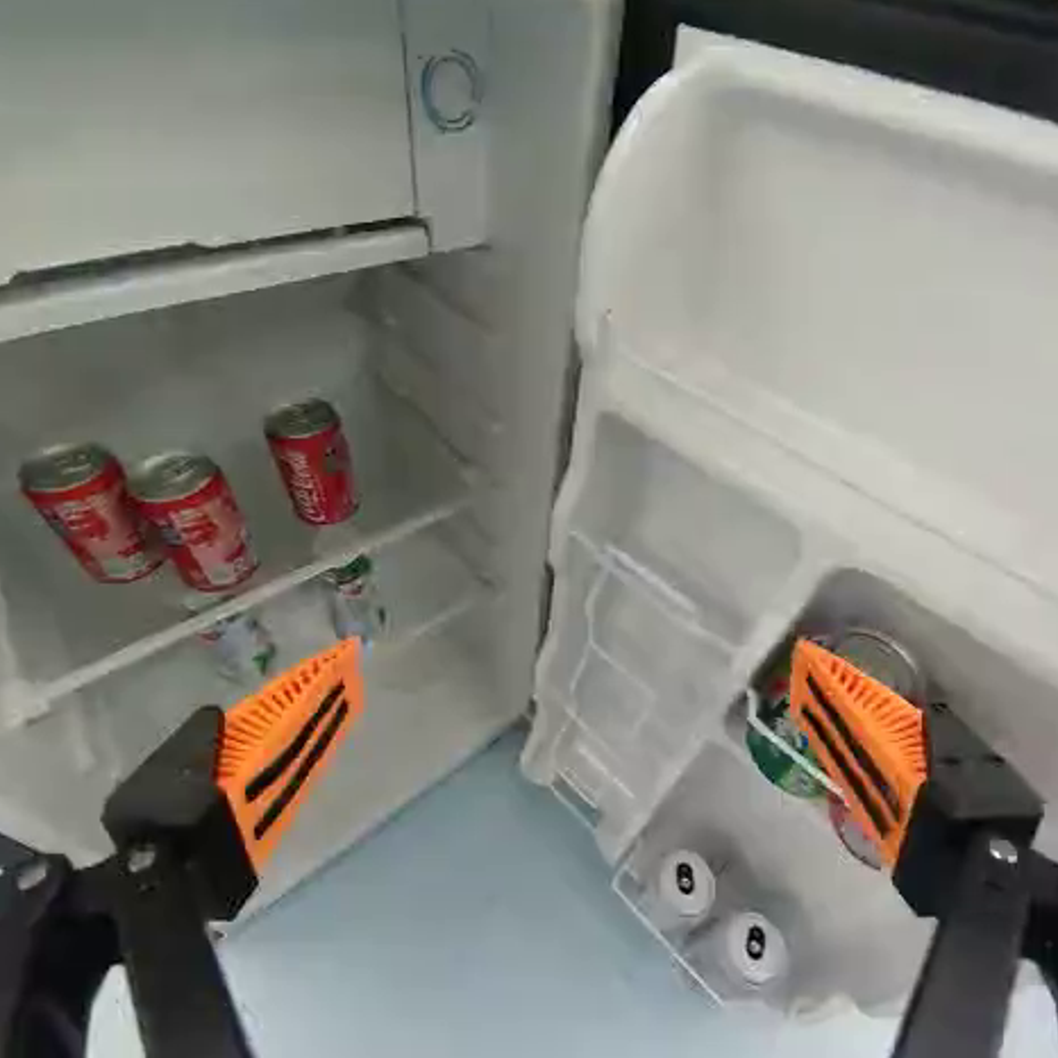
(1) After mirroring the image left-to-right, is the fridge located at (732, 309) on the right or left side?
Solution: left
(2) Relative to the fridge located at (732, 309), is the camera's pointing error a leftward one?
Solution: yes
